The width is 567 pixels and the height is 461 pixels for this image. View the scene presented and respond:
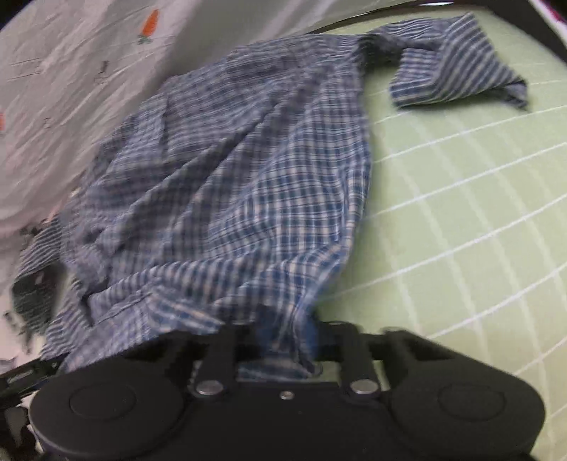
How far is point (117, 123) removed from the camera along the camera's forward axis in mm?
419

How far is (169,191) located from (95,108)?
1.262 ft

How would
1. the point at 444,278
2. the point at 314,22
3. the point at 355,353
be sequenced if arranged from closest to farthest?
the point at 355,353, the point at 444,278, the point at 314,22

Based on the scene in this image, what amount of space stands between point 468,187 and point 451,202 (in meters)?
0.020

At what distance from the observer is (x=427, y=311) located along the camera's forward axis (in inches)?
5.38

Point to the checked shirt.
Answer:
(247, 184)

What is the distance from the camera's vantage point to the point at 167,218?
0.771 feet

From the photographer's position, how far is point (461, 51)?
14.5 centimetres

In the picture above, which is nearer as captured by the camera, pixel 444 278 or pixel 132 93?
pixel 444 278

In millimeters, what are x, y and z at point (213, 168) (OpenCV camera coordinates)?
(-69, -71, 231)

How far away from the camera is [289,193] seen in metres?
0.194

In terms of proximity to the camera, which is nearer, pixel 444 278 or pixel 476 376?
pixel 476 376

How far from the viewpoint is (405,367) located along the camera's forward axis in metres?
0.061

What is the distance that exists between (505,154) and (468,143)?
3.5 cm

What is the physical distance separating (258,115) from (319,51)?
0.135 metres

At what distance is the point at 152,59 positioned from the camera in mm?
335

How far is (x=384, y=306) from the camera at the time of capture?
0.486 ft

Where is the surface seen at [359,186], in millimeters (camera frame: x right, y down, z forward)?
(49, -41, 175)
